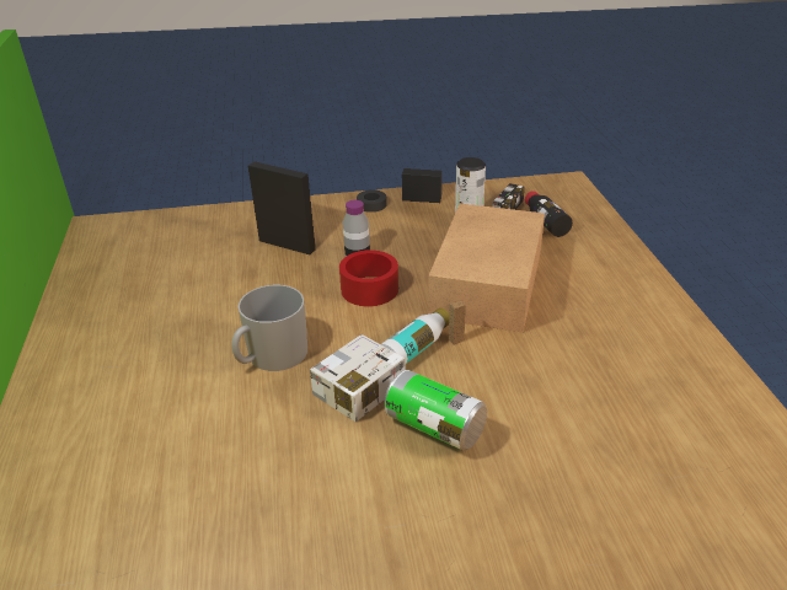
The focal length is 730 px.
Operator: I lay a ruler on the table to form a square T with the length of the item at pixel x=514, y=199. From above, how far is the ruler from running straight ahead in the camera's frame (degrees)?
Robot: 61 degrees
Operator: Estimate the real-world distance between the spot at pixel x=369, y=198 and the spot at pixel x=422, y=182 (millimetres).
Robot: 113 millimetres
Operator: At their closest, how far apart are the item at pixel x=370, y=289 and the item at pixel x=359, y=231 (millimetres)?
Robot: 28 millimetres
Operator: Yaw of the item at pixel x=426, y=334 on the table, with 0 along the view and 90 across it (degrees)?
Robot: 42 degrees
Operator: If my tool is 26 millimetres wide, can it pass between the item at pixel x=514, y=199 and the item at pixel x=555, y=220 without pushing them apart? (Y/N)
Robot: N
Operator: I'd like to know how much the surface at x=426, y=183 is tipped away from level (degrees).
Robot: 90 degrees
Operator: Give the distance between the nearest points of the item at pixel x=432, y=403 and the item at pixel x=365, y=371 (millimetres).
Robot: 22 millimetres
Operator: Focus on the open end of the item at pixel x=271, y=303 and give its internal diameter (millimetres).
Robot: 87 millimetres
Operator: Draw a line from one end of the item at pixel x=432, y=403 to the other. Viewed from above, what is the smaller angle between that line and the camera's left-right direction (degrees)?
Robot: 35 degrees
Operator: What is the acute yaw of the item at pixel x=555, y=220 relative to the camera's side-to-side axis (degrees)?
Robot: 71 degrees
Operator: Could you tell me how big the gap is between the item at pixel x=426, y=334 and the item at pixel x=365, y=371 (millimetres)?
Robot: 7 millimetres
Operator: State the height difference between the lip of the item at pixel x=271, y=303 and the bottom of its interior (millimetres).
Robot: 85 millimetres
